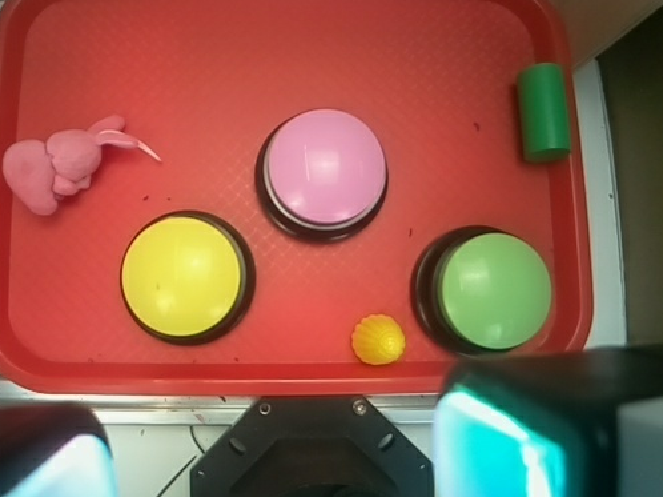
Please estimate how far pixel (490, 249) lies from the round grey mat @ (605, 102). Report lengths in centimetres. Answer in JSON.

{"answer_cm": null}

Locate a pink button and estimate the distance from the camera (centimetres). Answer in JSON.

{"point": [322, 171], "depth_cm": 27.6}

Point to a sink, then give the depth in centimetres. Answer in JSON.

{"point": null, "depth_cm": null}

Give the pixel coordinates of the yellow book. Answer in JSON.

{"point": null}

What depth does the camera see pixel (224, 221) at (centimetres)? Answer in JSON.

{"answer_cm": 28.2}

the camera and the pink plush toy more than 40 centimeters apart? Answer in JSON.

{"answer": false}

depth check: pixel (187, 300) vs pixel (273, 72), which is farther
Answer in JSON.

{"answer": "pixel (273, 72)"}

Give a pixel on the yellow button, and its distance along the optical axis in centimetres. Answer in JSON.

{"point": [185, 276], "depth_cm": 25.0}

